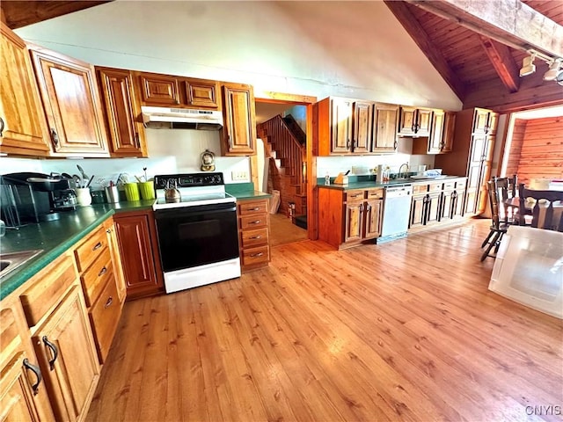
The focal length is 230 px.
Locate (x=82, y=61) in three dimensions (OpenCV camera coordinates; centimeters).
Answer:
(-172, -129, 198)

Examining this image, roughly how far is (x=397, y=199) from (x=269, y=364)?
9.81 ft

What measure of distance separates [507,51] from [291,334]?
18.2 feet

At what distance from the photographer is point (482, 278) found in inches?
97.5

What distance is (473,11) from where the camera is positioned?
174 centimetres

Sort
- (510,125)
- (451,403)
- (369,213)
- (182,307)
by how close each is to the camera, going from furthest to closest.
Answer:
(510,125)
(369,213)
(182,307)
(451,403)

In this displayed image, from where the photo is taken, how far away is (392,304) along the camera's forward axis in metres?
2.08

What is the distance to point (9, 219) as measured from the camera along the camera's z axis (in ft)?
4.60

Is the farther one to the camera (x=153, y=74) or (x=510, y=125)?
(x=510, y=125)

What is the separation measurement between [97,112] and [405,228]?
419cm

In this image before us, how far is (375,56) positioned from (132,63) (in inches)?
137

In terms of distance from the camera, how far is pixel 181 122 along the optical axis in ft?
7.68

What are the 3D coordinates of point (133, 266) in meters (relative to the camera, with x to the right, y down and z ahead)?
(-1.39, 0.52, 2.15)

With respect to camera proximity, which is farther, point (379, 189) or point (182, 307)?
point (379, 189)

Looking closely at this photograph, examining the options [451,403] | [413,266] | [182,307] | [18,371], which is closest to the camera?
[18,371]

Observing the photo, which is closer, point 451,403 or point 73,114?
point 451,403

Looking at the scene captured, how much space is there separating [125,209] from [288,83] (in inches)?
101

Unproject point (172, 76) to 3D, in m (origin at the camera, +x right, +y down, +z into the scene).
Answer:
(-1.09, -1.36, 2.31)

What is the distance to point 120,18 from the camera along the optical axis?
7.70 ft

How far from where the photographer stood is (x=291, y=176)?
5055 millimetres

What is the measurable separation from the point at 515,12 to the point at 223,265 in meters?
3.62

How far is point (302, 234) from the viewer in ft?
13.6

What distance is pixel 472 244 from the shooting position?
3.43 m
